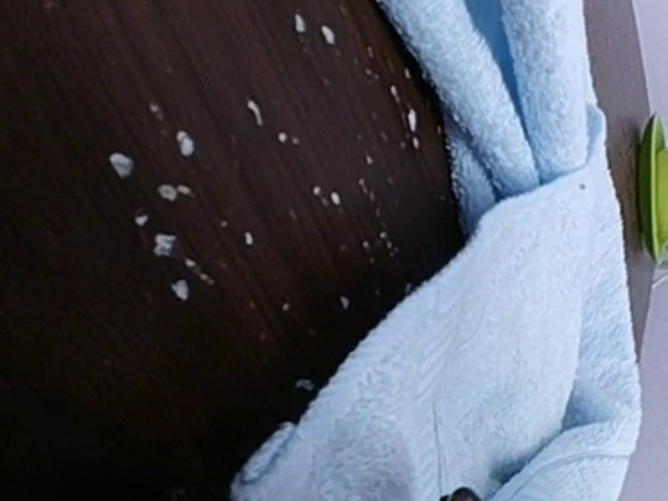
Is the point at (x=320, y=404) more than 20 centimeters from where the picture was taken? No.
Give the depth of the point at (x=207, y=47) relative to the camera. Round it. 10 centimeters.
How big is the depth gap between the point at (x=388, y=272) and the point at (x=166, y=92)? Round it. 6 centimeters.
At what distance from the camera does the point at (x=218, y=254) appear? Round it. 10 centimeters.
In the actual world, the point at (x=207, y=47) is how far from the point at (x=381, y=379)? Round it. 7 centimeters.
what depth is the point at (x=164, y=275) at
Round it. 9 centimeters.
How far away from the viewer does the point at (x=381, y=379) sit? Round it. 11 centimeters.
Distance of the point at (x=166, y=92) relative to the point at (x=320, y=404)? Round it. 6 centimeters.
